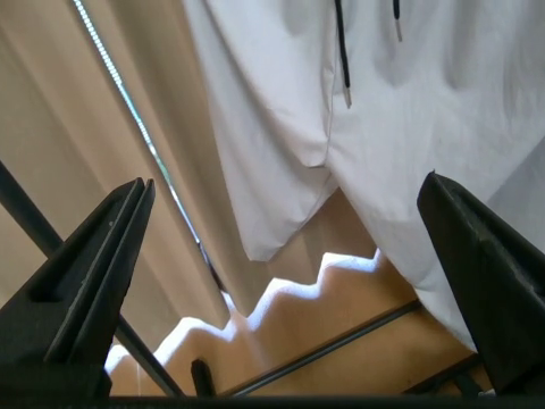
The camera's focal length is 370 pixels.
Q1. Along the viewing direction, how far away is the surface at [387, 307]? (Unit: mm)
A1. about 939 millimeters

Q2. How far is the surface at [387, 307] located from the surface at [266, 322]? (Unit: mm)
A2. about 311 millimeters

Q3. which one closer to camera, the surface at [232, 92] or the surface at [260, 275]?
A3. the surface at [232, 92]

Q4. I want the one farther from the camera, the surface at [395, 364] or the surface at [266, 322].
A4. the surface at [266, 322]

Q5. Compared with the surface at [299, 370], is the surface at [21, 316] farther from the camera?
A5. nope

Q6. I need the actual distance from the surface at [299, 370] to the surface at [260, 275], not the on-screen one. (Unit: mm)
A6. about 245 millimeters

